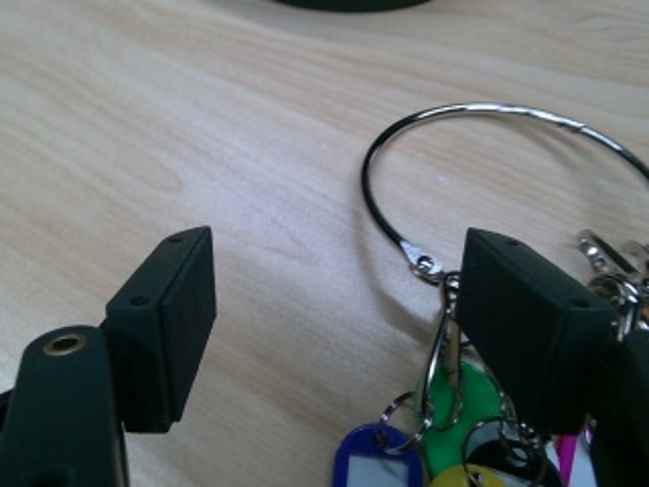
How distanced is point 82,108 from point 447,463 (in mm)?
162

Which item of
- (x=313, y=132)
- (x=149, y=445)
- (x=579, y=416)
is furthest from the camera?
(x=313, y=132)

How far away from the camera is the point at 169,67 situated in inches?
6.50

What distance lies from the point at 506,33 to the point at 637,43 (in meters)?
0.05

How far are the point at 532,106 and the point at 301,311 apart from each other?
117 millimetres

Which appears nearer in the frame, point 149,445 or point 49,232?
point 149,445

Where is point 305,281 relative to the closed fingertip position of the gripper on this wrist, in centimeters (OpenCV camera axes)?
(-0.9, 0.5, 1.9)

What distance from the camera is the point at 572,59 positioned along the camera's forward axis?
180 millimetres

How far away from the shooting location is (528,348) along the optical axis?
0.243 feet

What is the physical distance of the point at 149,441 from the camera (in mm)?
110

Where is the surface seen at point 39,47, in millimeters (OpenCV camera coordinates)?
(-112, -77, 166)

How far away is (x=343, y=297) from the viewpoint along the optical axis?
0.13 meters

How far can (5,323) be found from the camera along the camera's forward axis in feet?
0.39

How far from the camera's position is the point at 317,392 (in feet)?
0.39

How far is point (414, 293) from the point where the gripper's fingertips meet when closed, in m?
0.03

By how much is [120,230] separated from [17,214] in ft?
0.11

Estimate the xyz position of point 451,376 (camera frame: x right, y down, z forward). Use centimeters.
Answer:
(3.2, 3.3, 11.2)

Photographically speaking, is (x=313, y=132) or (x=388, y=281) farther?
(x=313, y=132)

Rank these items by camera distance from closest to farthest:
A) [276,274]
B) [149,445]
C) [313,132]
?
[149,445]
[276,274]
[313,132]

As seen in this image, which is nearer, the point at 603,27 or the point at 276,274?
the point at 276,274

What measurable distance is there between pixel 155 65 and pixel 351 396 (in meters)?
0.14

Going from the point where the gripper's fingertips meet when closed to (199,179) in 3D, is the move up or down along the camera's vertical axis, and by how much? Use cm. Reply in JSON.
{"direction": "up", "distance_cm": 2.8}

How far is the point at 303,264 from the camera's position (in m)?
0.13

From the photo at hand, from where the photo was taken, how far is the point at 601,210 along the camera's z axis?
0.492ft

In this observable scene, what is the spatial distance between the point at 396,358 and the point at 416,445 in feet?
0.07

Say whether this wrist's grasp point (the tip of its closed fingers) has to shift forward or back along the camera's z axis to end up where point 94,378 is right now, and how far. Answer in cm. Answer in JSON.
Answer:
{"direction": "back", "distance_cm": 5.8}

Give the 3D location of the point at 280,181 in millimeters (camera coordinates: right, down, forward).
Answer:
(-15, -21, 146)
